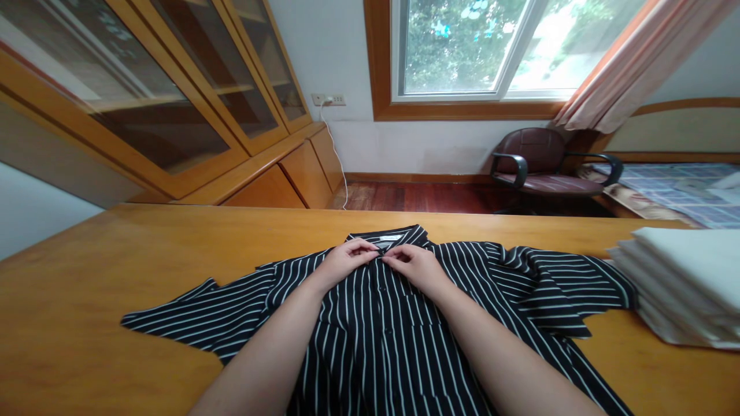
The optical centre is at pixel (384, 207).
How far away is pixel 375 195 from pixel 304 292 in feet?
4.735

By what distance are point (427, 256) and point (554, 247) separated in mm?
319

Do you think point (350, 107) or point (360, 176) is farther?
point (360, 176)

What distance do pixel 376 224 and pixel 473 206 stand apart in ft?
4.269

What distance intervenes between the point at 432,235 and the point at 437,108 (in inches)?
53.99

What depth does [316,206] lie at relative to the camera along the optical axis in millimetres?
1331

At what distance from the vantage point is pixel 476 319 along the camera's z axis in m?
0.251

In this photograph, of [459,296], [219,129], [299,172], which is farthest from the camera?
[299,172]

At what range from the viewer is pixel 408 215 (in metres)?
0.512

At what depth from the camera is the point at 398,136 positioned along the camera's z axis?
4.836 feet

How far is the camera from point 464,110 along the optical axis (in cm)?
129.9

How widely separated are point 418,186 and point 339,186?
75.8cm

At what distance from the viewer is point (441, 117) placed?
134.1 centimetres

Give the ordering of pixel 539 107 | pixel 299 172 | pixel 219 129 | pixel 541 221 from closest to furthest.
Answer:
pixel 541 221 → pixel 219 129 → pixel 299 172 → pixel 539 107

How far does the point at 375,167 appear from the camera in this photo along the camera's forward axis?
175.3 centimetres

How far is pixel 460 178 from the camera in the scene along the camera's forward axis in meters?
1.779

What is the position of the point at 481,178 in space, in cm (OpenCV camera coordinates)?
(97.5, -39.3, 181.7)

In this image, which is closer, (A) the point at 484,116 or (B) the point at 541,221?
(B) the point at 541,221

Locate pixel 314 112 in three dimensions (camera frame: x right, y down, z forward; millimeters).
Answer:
(-527, -950, 1348)

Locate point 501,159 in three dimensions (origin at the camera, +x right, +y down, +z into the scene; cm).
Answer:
(87.8, -48.7, 136.2)

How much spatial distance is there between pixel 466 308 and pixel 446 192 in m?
1.585

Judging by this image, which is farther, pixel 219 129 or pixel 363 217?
pixel 219 129

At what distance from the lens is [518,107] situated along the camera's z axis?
1.281 meters
